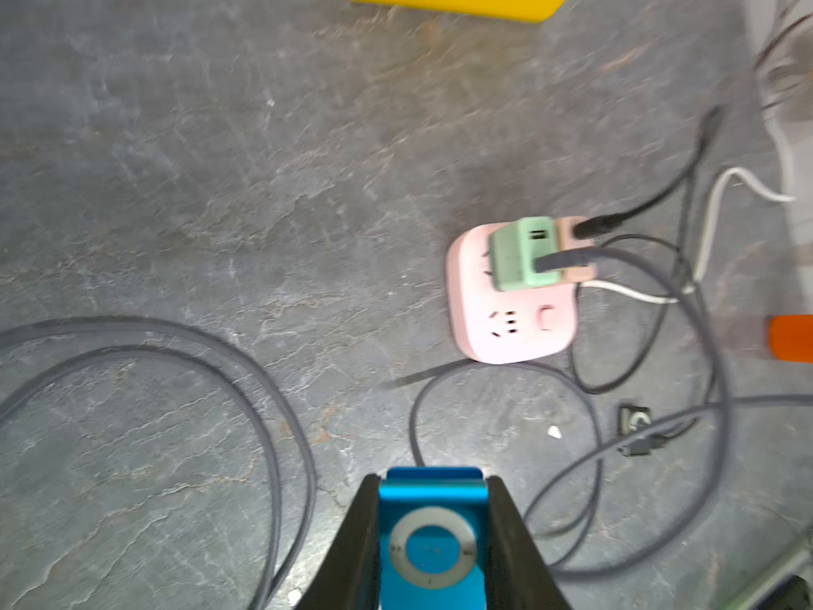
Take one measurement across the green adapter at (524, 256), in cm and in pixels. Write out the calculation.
Actual size ≈ 4.1 cm
Edges: (520, 219), (528, 288)
Size in the image = √((528 - 520)² + (288 - 219)²) = 69 px
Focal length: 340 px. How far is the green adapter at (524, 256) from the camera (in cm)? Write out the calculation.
Depth = focal length · actual size / size in the image = 340 · 4.1 / 69 = 20.2 cm
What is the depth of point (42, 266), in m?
0.19
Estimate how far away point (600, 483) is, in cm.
31.4
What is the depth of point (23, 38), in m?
0.19
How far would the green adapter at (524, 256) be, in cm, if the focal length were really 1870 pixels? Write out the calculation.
Depth = focal length · actual size / size in the image = 1870 · 4.1 / 69 = 111.1 cm
